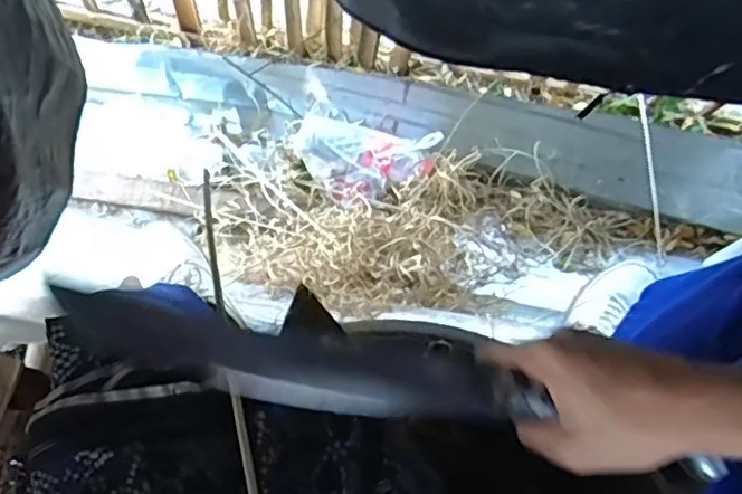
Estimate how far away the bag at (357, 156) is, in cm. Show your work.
Edges: (291, 147), (432, 167)
Real size ≈ 23.8 cm
Size in pixels = √((432 − 291)² + (167 − 147)²) = 142 px
Focal length ≈ 640 px
Distance = focal length × real size ÷ size in pixels = 640 × 23.8 ÷ 142 = 107.3 cm
